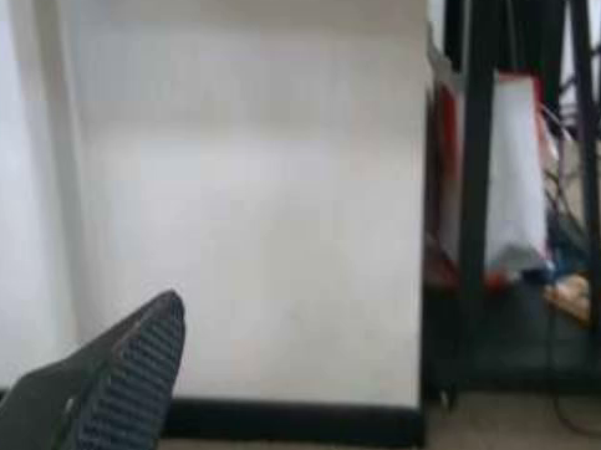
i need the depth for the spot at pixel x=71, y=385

It's roughly 3.5 in from the lens.

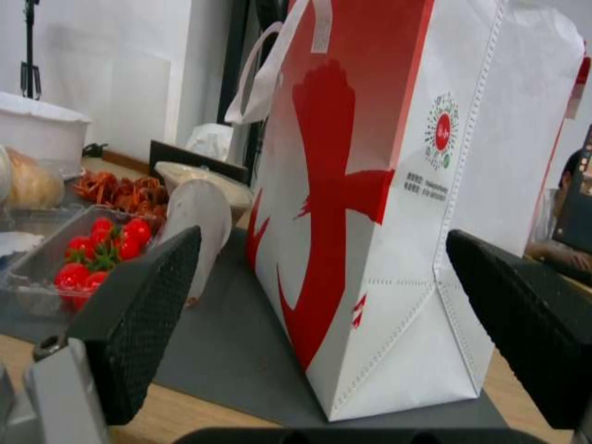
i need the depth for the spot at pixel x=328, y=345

It's roughly 9.3 in from the lens.

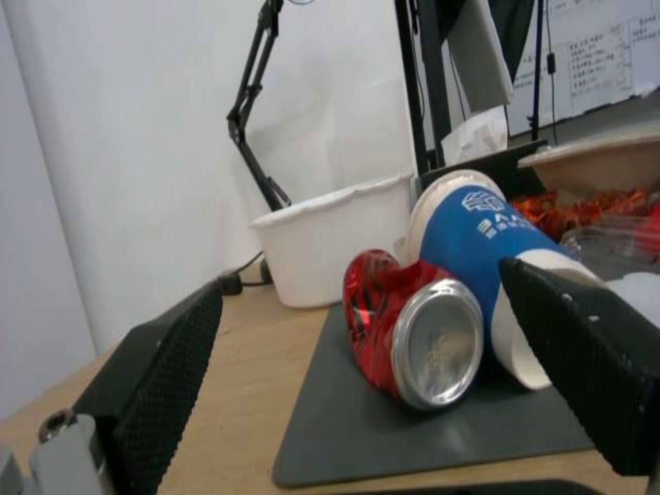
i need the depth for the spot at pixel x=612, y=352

It's roughly 2.7 in from the lens.

